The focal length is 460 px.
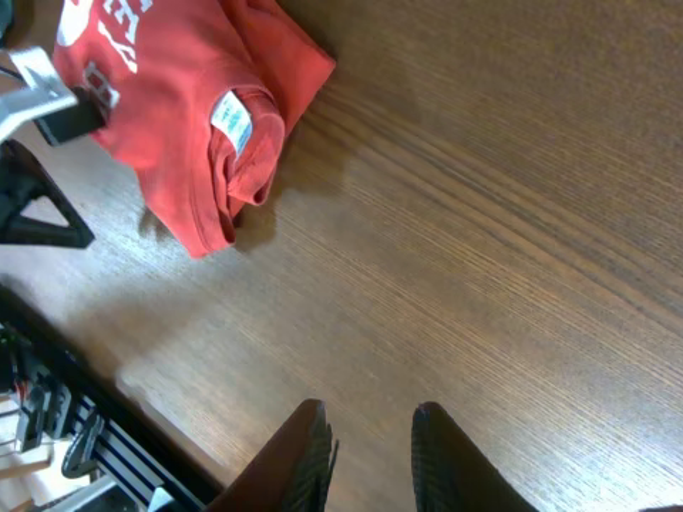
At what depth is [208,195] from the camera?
0.34m

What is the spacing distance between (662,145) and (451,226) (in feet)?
0.41

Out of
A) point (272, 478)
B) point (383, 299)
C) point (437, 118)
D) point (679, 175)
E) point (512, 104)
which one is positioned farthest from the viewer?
point (383, 299)

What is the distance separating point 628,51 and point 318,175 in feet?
0.68

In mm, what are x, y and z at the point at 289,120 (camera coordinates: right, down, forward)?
(-36, -95, 325)

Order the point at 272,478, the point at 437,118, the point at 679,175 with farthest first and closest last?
the point at 437,118, the point at 679,175, the point at 272,478

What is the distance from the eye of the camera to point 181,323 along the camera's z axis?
42.2 centimetres

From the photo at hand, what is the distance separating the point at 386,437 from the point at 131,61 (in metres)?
0.33

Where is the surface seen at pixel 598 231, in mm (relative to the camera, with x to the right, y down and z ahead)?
(151, -15, 261)

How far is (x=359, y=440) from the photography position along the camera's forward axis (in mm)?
351

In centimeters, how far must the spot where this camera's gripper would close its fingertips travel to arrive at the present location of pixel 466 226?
22.2

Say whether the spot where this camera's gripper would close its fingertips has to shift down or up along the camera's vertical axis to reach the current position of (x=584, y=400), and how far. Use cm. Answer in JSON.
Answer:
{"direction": "down", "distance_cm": 5.4}

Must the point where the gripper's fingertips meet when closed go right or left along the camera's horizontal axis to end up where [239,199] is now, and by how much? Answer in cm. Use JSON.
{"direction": "left", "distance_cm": 7.8}

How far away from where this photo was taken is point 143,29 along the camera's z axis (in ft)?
1.01

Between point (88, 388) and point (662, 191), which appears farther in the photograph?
point (88, 388)

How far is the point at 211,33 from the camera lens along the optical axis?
29.1 centimetres

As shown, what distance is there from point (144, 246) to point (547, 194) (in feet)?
1.13

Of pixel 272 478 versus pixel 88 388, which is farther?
pixel 88 388

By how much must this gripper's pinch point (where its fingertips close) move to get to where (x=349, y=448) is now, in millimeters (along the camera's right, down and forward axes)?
(1, 114, 262)

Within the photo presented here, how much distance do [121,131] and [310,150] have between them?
5.65 inches

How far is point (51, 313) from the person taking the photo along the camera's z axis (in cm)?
50.7

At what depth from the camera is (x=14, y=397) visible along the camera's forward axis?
50.8 centimetres

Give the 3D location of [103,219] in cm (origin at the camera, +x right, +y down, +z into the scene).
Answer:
(-22.7, -3.5, 45.3)

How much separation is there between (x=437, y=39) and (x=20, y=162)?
0.30 m

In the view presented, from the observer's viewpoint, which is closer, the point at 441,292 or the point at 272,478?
the point at 272,478

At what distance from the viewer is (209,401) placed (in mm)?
418

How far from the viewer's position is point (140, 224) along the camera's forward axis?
431mm
